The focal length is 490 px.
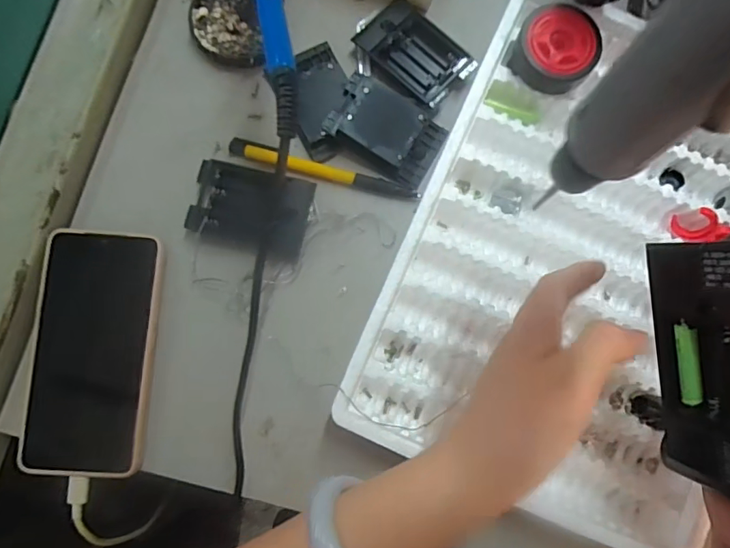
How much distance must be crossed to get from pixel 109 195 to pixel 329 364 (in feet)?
0.653

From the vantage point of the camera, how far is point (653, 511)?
0.321 metres

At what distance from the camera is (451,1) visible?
40.9 cm

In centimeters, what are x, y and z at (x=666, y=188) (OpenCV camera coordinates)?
(21.5, -6.0, 34.5)

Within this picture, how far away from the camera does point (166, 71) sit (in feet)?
1.227

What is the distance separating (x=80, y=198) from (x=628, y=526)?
450 millimetres

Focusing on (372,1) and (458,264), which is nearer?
(458,264)

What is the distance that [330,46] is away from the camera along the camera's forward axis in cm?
39.3

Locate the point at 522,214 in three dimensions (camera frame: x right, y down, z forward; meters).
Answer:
(0.117, -0.043, 0.361)

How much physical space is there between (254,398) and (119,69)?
0.262 meters

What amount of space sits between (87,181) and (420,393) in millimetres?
286

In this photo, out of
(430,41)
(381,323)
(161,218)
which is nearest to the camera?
(381,323)

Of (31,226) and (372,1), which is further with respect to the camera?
(372,1)

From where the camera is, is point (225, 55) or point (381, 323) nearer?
point (381, 323)

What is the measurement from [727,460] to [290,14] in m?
0.401

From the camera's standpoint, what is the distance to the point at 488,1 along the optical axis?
40.9 centimetres

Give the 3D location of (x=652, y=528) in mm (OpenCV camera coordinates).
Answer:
(195, 173, 318)

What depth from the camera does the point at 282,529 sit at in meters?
0.255

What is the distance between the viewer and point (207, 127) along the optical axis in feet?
1.218

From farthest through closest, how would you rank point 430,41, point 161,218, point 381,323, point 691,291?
point 430,41, point 161,218, point 381,323, point 691,291

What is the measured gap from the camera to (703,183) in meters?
0.357

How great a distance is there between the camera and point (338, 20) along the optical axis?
399 mm

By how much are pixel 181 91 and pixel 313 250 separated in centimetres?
14.9
